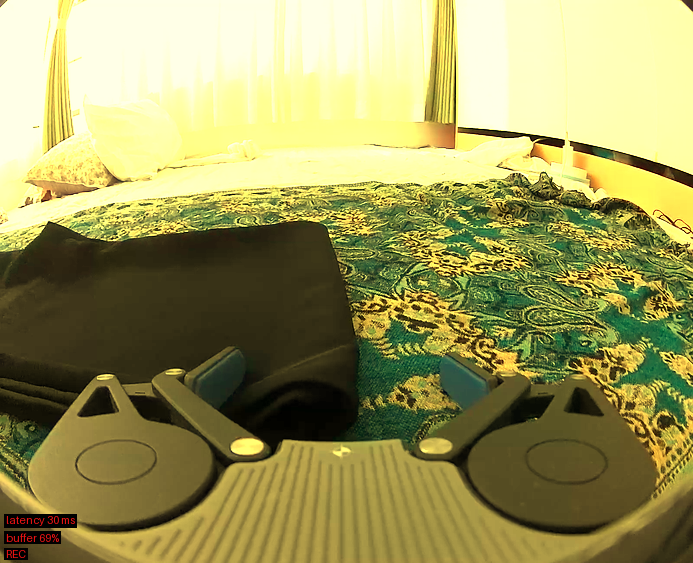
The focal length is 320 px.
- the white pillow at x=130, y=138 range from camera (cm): 88.9
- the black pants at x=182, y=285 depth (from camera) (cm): 19.3
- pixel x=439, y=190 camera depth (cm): 55.8
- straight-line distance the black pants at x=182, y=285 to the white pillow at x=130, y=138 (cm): 106.9
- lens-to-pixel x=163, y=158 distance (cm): 108.0
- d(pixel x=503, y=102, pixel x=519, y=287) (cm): 126.1
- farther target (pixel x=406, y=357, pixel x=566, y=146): pixel x=566, y=146
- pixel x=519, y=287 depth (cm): 22.6
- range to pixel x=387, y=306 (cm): 21.3
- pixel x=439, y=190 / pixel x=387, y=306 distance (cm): 41.3
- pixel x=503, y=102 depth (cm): 109.5
